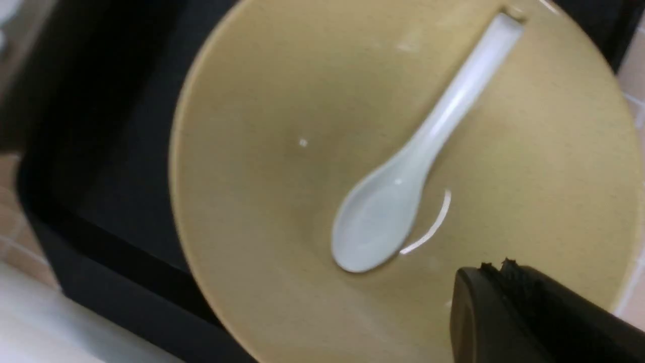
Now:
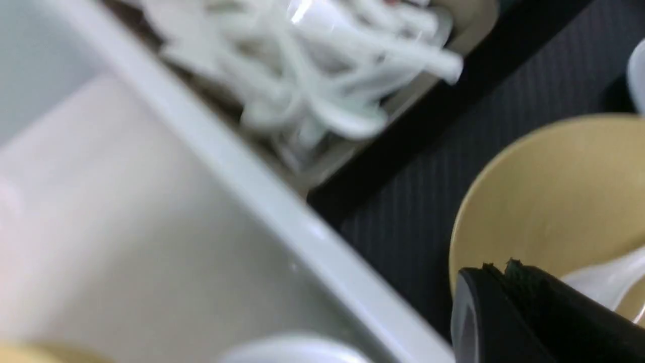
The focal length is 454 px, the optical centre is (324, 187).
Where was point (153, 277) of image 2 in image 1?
out of view
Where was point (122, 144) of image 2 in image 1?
out of view
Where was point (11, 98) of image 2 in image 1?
out of view
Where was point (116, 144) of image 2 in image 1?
out of view
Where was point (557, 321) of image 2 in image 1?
on the gripper
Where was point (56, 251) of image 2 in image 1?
out of view
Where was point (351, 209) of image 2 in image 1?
[107, 213]
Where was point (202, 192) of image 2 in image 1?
out of view
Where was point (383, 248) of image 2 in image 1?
[161, 245]
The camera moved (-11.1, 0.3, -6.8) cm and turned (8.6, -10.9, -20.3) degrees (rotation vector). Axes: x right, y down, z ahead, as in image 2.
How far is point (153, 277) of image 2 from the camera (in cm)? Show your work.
Same point in image 1: out of view, so can't triangulate
Depth: about 38.1 cm
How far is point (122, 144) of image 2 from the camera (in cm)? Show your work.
Same point in image 1: out of view, so can't triangulate
Depth: about 41.8 cm
